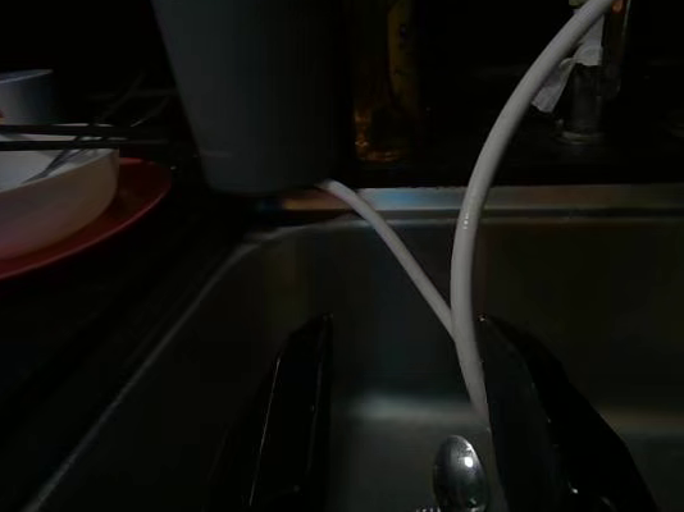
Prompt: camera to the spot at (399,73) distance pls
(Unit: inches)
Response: roughly 15.6 inches

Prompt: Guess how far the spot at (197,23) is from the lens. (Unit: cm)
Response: roughly 33.0 centimeters

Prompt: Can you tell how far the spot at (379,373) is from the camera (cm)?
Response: roughly 44.2 centimeters

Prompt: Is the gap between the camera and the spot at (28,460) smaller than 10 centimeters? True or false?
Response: false

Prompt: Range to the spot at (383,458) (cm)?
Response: roughly 43.2 centimeters

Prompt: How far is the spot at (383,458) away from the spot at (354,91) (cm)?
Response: roughly 30.0 centimeters

